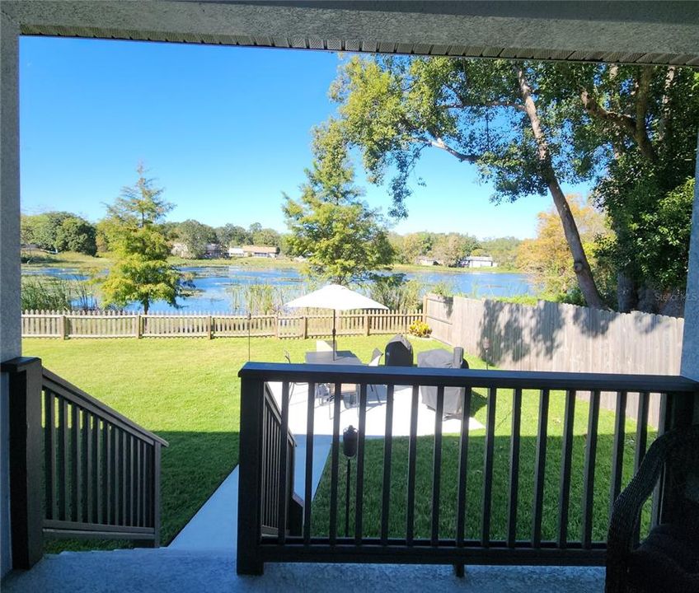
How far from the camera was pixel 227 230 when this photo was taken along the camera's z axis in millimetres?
14648

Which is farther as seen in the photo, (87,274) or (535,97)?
(87,274)

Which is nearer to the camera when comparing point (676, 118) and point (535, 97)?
point (676, 118)

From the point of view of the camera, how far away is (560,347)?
7.01 m

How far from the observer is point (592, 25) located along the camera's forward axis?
161 cm

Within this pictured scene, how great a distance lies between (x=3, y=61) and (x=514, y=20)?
6.37ft

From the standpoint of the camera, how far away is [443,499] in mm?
3496

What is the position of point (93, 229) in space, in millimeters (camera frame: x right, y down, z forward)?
(-7422, -1948, 12086)

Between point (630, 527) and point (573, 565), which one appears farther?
point (573, 565)

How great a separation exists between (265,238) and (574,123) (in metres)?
10.1

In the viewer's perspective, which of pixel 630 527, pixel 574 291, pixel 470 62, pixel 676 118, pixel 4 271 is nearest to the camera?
pixel 630 527

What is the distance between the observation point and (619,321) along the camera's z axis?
583 centimetres

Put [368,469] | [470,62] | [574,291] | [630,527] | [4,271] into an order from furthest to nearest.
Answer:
[574,291] → [470,62] → [368,469] → [4,271] → [630,527]

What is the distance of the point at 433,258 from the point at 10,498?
1385cm

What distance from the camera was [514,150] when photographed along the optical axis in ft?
25.8

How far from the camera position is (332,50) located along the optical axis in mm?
1938

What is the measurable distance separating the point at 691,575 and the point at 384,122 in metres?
9.05

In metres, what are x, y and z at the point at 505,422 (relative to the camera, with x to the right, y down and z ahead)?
(1.98, 1.60, 5.29)

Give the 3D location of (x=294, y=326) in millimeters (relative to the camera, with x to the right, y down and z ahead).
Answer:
(-1487, 816, 11305)

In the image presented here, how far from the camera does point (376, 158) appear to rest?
9.60 m

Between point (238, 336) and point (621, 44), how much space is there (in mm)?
10463

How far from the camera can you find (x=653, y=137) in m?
6.78

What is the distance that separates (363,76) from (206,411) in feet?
27.7
